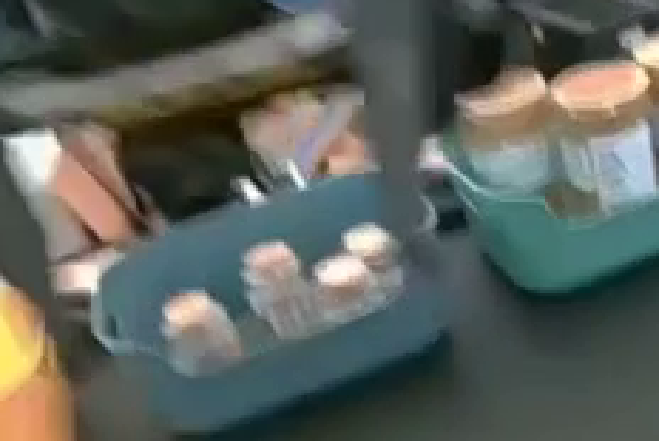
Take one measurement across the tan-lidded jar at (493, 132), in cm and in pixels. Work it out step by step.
True span ≈ 5.6 cm
Endpoints: (460, 135), (548, 129)
Span in the image = √((548 − 460)² + (135 − 129)²) = 88 px
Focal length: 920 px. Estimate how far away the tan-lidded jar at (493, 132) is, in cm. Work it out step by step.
Distance from the camera = focal length × true span / span in the image = 920 × 5.6 / 88 = 58.5 cm
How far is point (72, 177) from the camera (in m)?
2.233
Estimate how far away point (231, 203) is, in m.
0.647
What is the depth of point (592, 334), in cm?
54.3
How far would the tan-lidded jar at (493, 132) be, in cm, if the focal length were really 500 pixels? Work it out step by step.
Distance from the camera = focal length × true span / span in the image = 500 × 5.6 / 88 = 31.8 cm
